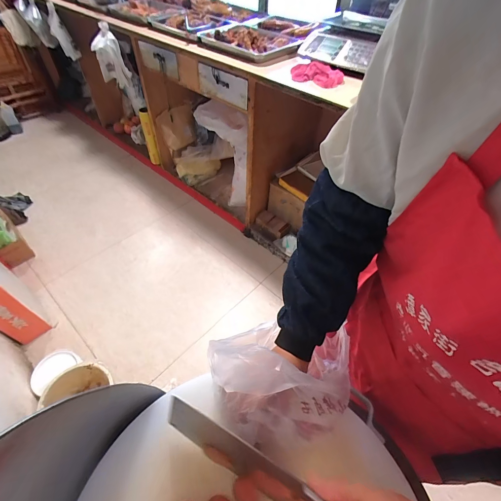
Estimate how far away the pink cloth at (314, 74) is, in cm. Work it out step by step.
Edge pixels: (291, 68), (344, 80)
Actual size ≈ 19.6 cm
Apparent size = √((344 - 291)² + (80 - 68)²) = 54 px
Focal length ≈ 280 px
Depth = focal length · actual size / apparent size = 280 · 19.6 / 54 = 101.6 cm
